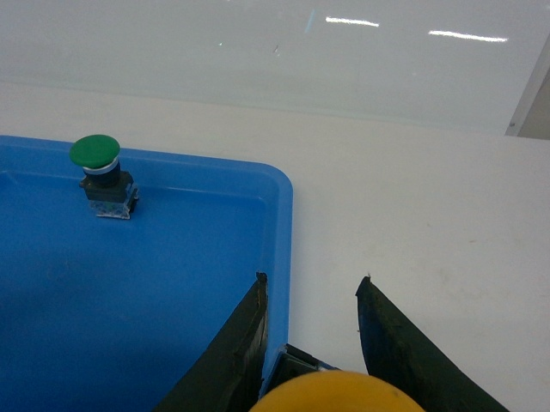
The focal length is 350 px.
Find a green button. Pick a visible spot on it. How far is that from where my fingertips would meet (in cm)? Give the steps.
Where the fingertips would meet: at (311, 292), depth ≈ 10.1 cm
Green button: at (92, 152), depth ≈ 27.1 cm
Ahead = object depth - fingertip depth = 27.1 - 10.1 = 17.0 cm
Right of the fingertips ≈ -15.7 cm
Down from the fingertips ≈ -7.2 cm
Total distance = √(ahead² + right² + down²) = √(17.0² + (-15.7)² + (-7.2)²) = 24.2 cm
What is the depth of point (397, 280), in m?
0.312
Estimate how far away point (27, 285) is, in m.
0.272
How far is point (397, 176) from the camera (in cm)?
41.1
